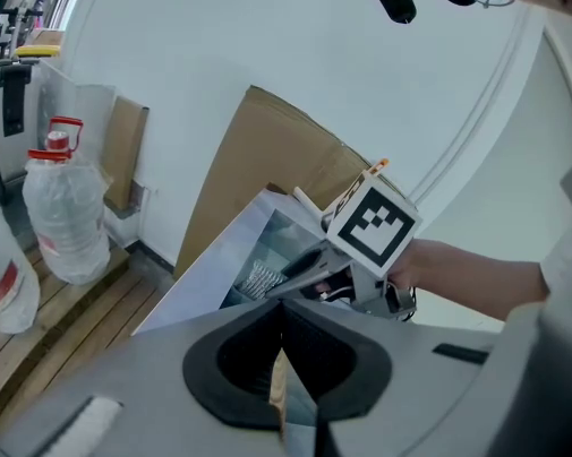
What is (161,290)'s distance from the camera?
0.72m

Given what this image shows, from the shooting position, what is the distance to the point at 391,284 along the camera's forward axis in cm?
17.6

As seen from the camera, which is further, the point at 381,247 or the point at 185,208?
the point at 185,208

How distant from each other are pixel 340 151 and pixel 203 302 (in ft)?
1.49

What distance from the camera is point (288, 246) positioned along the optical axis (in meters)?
0.42

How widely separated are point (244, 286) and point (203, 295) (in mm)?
75

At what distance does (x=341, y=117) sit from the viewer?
1.296 feet

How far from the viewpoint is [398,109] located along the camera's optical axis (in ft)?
1.18

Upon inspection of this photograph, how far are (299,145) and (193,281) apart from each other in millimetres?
417

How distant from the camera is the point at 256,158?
1.544 ft

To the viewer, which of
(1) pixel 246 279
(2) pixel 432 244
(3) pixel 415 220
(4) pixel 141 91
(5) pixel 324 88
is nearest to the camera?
(3) pixel 415 220

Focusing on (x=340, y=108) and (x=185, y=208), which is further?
(x=185, y=208)

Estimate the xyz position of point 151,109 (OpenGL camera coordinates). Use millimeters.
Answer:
(-499, 439, -439)

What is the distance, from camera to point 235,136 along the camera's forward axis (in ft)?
1.47

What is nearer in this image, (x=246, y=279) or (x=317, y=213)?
(x=246, y=279)

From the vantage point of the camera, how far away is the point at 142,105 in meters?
0.42

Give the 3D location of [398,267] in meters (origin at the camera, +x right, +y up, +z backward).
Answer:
(0.121, -0.044, -0.167)

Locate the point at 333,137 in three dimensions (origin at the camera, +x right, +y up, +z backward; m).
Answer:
(0.130, 0.242, -0.414)

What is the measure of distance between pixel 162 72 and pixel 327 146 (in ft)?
2.06

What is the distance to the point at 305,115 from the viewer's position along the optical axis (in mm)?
399

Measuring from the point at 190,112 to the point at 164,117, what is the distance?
4.92 inches

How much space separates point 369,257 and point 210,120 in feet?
1.85

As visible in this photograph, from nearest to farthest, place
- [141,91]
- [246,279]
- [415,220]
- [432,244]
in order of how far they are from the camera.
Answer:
[415,220], [432,244], [246,279], [141,91]
